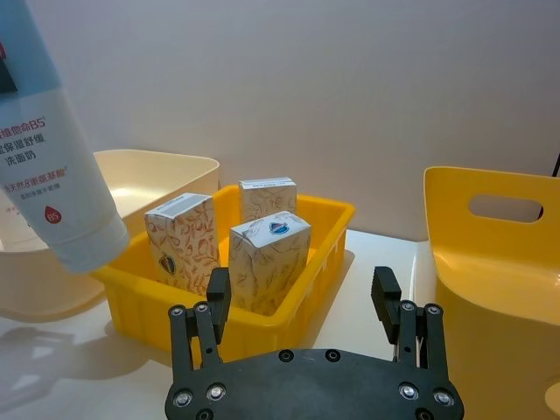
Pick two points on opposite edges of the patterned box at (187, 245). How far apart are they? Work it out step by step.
True span: about 6.6 cm
Edges: (151, 249), (216, 242)
Apparent span = sqrt((216 - 151)^2 + (249 - 242)^2) = 65 px
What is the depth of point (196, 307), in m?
0.15
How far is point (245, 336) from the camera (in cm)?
23.6
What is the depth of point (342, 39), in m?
0.44
